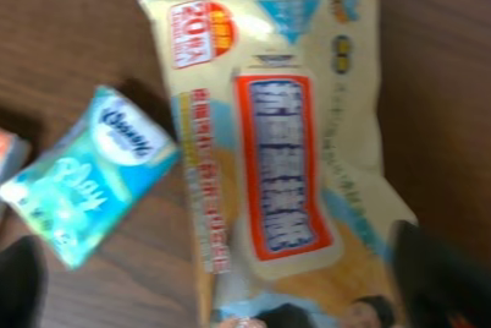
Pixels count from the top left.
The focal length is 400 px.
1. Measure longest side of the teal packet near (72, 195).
About 3 inches
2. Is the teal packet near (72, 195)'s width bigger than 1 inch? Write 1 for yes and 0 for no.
1
